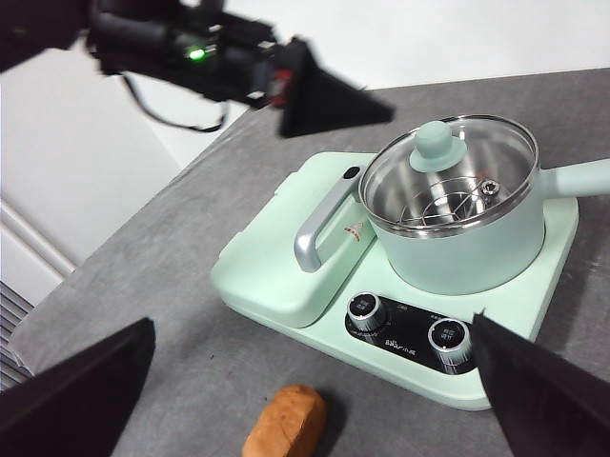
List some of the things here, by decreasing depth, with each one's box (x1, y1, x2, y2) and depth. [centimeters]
mint green electric cooker: [211, 115, 610, 410], 46.4 cm
mint green pot: [358, 115, 610, 295], 38.4 cm
orange bread roll: [242, 385, 326, 457], 38.2 cm
glass pot lid: [359, 115, 539, 238], 38.0 cm

